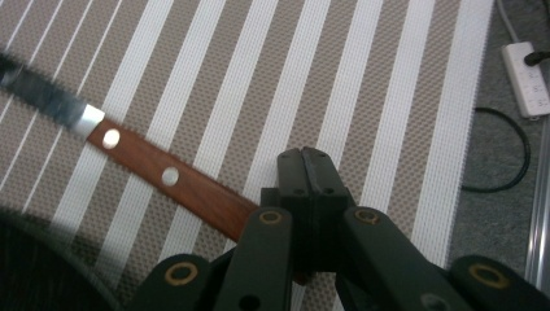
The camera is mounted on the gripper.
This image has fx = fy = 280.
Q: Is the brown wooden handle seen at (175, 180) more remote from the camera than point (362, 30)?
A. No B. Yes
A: A.
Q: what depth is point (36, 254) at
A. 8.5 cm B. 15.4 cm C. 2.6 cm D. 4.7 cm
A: A.
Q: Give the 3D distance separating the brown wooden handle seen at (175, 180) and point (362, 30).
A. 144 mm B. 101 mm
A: B.
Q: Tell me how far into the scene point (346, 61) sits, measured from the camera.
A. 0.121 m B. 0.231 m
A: A.
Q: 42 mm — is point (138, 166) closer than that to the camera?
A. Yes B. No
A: B.
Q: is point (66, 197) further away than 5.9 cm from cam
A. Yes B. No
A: A.
